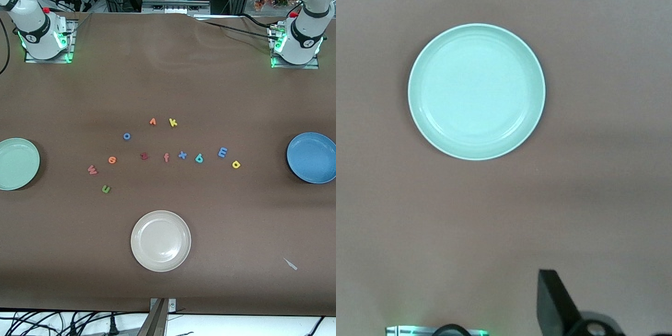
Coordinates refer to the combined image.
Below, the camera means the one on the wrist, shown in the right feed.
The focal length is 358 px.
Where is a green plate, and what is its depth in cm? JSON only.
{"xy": [476, 91], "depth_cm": 53.4}
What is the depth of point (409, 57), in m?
0.53
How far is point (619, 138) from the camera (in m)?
0.56
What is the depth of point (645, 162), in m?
0.56
